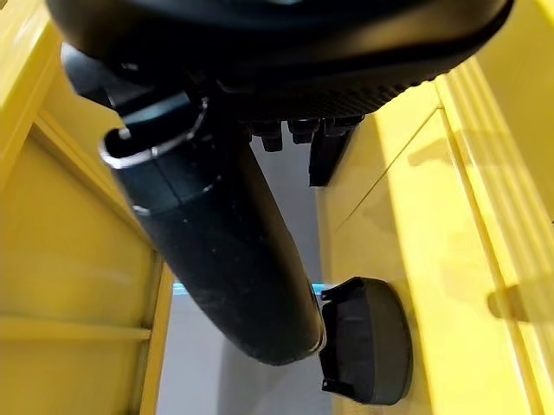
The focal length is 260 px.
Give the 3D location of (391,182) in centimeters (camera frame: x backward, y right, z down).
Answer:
(-35.3, 15.6, -4.5)

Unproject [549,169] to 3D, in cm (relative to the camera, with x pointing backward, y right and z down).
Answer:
(-18.0, 19.0, -3.3)

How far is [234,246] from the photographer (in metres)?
0.06

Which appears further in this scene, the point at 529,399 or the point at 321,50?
the point at 529,399

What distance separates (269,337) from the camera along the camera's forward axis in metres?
0.08

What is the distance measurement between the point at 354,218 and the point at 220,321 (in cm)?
43.8

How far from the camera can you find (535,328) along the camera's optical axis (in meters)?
0.16

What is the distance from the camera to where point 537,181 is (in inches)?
7.27

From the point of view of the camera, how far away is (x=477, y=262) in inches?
8.08

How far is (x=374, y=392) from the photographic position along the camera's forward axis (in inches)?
11.03

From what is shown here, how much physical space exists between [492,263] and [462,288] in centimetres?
3.8

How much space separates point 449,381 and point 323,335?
0.681 ft

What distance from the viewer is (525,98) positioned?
0.20 meters

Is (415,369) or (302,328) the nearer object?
(302,328)

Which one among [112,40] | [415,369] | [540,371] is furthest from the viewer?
[415,369]

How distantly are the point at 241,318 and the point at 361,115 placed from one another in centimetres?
6.8

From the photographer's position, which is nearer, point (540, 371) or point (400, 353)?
point (540, 371)

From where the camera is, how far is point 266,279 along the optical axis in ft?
0.23

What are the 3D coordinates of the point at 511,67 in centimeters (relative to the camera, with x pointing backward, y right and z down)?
(-20.5, 18.7, -11.9)

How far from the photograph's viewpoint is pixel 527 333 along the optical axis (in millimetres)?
164

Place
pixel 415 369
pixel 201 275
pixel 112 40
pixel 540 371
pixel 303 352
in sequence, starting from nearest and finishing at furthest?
pixel 112 40, pixel 201 275, pixel 303 352, pixel 540 371, pixel 415 369

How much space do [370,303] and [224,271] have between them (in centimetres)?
28.8

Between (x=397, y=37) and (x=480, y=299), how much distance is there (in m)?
0.23
